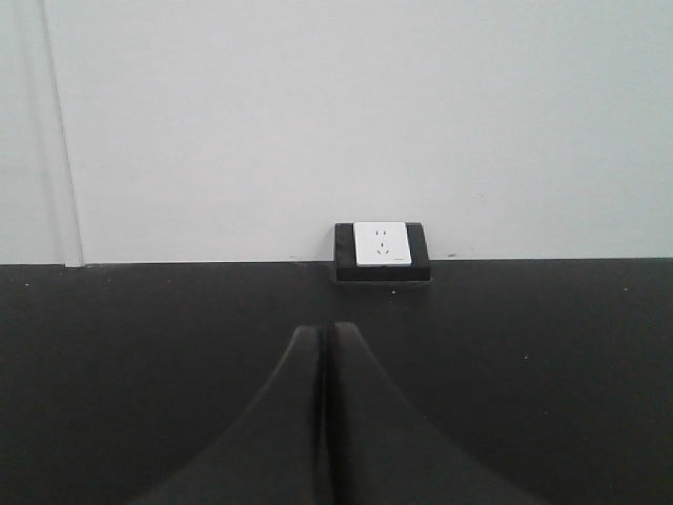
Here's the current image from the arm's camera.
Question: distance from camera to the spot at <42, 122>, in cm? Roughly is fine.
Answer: 79 centimetres.

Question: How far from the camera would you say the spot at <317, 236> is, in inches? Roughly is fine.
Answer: 34 inches.

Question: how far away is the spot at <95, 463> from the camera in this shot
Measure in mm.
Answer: 448 millimetres.

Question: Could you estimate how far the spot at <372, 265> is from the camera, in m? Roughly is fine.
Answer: 0.79 metres.

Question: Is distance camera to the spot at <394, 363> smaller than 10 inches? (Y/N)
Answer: N.

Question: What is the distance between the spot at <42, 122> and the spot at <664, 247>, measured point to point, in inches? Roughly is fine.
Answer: 41 inches.

